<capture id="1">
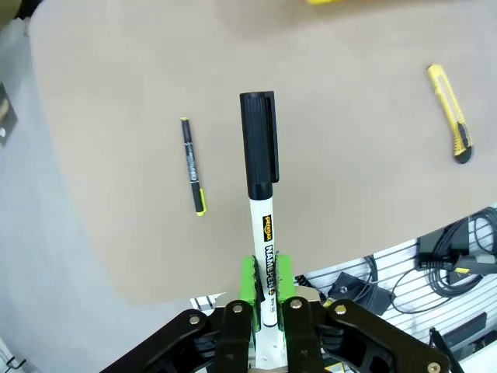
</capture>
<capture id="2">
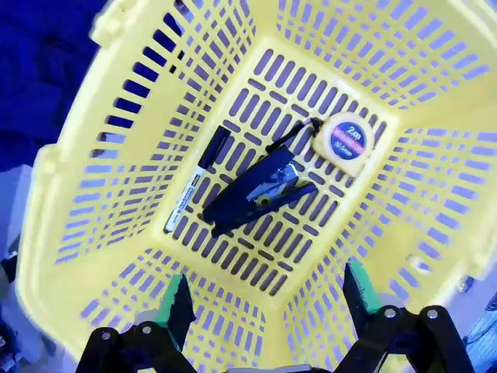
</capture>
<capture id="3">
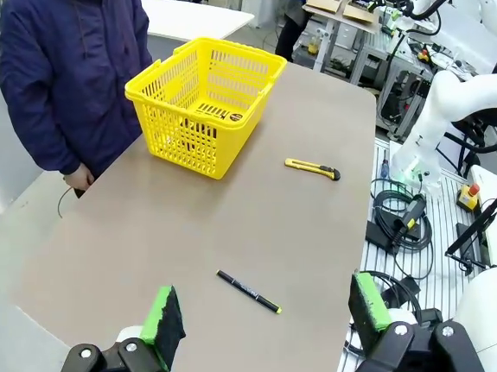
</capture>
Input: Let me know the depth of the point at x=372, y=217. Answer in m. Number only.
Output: 0.900
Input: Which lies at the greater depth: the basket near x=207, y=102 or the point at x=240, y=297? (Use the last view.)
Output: basket near x=207, y=102
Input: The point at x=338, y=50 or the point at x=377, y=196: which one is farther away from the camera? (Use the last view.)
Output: point at x=338, y=50
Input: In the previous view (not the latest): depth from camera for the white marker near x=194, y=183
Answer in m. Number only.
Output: 0.324
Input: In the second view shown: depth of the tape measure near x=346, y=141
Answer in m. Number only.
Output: 0.282
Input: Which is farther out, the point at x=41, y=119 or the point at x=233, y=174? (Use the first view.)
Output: point at x=41, y=119
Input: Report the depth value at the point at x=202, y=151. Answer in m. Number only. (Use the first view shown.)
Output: 0.374
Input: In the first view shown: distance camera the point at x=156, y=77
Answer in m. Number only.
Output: 0.350
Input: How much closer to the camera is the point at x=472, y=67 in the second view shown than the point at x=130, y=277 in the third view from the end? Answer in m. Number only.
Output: 0.298
